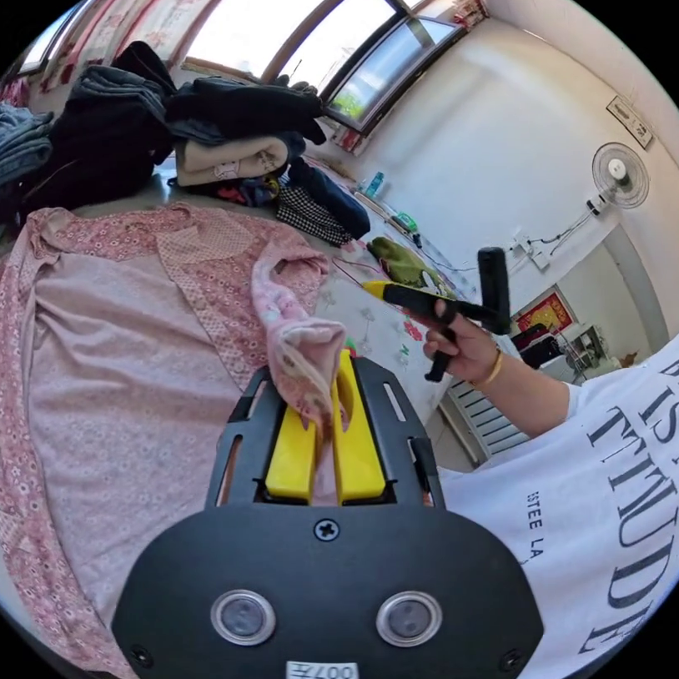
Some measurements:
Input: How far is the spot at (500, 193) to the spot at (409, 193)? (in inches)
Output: 29.6 inches.
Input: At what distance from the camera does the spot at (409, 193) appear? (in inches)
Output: 68.3 inches.
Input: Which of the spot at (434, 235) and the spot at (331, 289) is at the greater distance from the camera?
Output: The spot at (434, 235).
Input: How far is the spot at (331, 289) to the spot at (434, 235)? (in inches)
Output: 62.7 inches.
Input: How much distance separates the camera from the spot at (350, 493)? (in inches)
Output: 2.4 inches.
